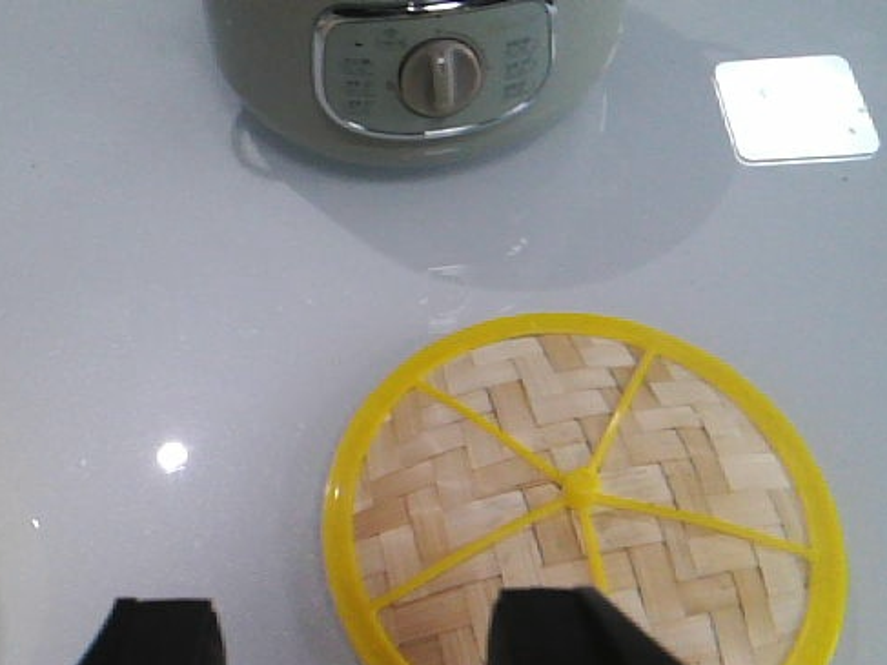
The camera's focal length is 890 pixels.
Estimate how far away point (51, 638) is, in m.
0.40
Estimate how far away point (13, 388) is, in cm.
47.3
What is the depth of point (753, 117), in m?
0.53
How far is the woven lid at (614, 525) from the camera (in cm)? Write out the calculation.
Physical size: about 21.6 cm
Edge pixels: (330, 568), (827, 494)
Size in the image = sqrt((827 - 330)^2 + (568 - 494)^2) = 502 px
Distance from the camera = focal length * physical size / size in the image = 890 * 21.6 / 502 = 38.3 cm
